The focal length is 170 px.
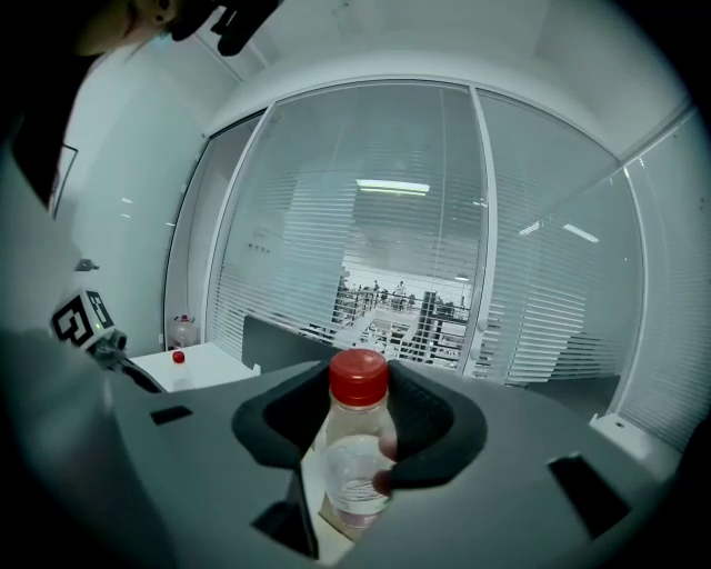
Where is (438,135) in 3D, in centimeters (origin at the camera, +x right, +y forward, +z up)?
(34.4, 54.2, 61.3)

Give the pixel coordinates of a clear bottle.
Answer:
(352, 460)

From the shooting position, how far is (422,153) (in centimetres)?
55.6

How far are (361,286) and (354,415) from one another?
1.723ft

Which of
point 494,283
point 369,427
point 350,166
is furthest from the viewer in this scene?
point 350,166

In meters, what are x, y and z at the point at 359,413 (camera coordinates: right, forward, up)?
(0.001, 0.085, -0.081)

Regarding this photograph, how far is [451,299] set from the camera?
515mm

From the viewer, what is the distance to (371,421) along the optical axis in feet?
0.277

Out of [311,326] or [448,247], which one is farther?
[311,326]

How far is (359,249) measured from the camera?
61.4 cm

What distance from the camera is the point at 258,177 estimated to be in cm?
75.8

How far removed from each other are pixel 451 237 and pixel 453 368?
0.452m

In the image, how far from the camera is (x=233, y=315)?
740 mm

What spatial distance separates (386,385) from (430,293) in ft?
1.641

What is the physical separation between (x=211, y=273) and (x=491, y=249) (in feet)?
4.204

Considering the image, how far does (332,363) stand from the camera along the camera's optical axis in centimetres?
9.5

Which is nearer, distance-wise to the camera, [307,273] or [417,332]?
[417,332]

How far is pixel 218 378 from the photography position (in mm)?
489
